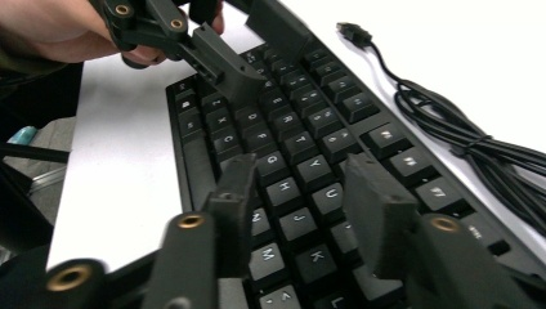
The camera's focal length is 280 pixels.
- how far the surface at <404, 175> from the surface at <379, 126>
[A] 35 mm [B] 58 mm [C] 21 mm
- [A] 35 mm
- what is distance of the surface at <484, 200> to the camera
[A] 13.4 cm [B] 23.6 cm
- [A] 13.4 cm
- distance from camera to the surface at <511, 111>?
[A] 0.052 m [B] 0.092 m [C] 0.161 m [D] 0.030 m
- [C] 0.161 m
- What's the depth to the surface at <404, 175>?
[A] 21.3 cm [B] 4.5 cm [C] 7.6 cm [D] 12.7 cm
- [D] 12.7 cm
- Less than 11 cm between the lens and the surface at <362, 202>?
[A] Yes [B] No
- [A] Yes
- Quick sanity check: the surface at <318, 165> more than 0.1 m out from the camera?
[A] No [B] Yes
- [B] Yes
